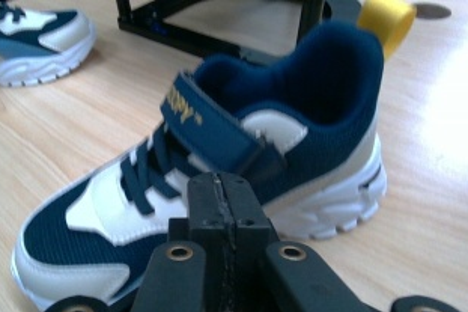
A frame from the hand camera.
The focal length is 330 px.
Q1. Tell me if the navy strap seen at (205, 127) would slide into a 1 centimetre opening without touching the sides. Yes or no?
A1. no

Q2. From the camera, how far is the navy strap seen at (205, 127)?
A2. ~0.129 metres

